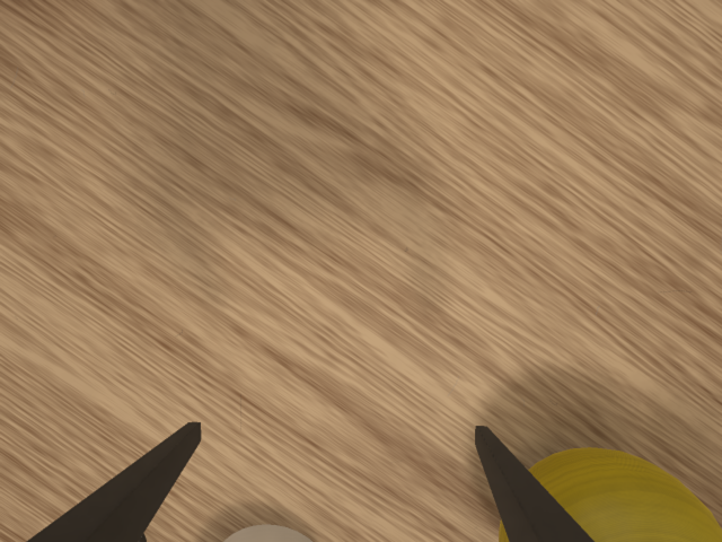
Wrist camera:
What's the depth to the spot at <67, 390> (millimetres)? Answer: Approx. 186 mm.
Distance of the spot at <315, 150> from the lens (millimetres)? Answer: Approx. 167 mm.
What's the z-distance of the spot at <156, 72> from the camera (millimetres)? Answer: Approx. 167 mm.
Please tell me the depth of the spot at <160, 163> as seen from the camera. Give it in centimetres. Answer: Approx. 17.1 cm.
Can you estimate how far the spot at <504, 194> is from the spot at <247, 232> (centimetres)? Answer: Approx. 9.5 cm.
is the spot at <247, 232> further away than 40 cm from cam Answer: No.
